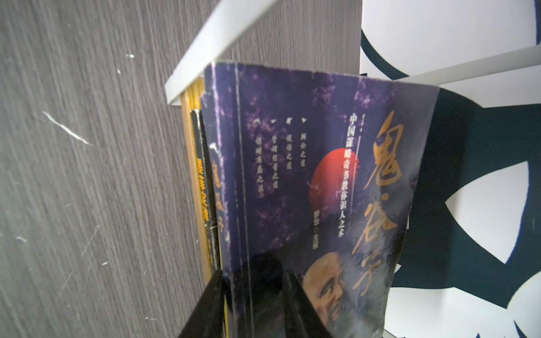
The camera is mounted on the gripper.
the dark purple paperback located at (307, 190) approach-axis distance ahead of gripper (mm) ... 8
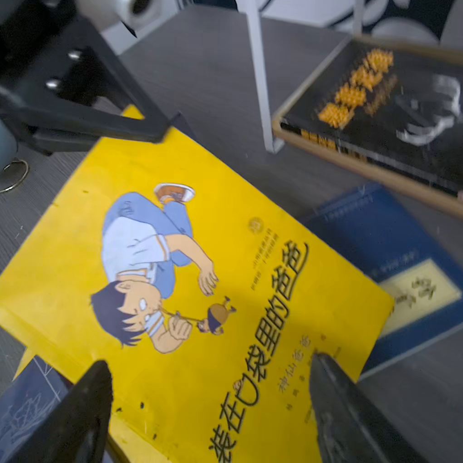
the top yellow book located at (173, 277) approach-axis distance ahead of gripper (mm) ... 71
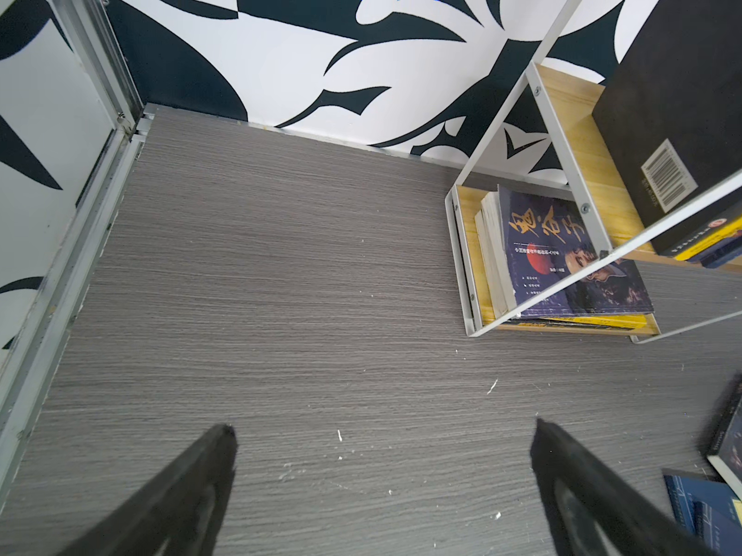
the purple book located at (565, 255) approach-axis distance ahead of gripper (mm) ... 281
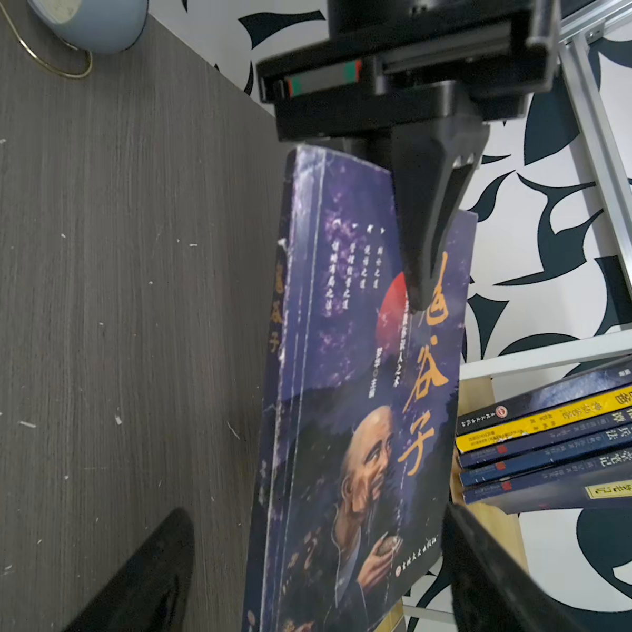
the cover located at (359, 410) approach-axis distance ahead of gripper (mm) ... 50
